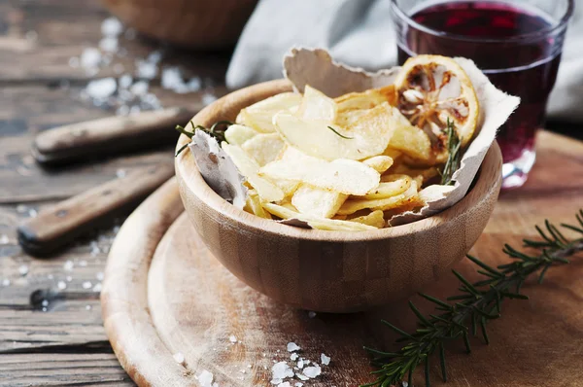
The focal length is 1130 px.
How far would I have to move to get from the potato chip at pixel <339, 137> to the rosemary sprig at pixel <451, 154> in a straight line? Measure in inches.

2.0

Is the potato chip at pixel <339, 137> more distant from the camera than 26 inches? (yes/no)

No.

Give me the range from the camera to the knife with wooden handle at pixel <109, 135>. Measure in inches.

26.7

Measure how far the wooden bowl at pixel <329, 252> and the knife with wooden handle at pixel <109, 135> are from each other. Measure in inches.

10.1

